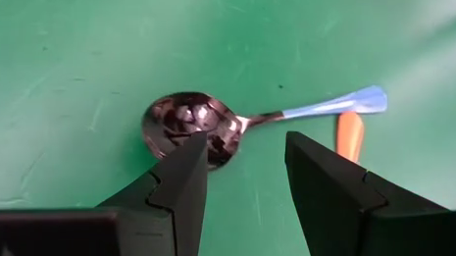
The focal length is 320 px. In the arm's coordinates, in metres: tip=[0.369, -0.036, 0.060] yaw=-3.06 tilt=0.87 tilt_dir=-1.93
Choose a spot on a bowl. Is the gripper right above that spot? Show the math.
Bowl: at (190, 121)
Where the gripper would land: (187, 171)
Error right in the image: about -0.011 m
Error up in the image: about 0.015 m
Image right, in the arm's axes = (cos(yaw), sin(yaw)) = (cos(-3.06), sin(-3.06)) = (-0.997, -0.082)
Image up, in the arm's axes = (-sin(yaw), cos(yaw)) = (0.082, -0.997)
Move = error right * image right + error up * image up = -0.011 * (-0.997, -0.082) + 0.015 * (0.082, -0.997) = (0.012, -0.014) m
Goal = tip + move = (0.369, -0.036) + (0.012, -0.014) = (0.381, -0.050) m
Distance to move = sqrt(0.012^2 + (-0.014)^2) = 0.018 m
Lined up (within 0.02 m)? 0.018 < 0.02, so yes
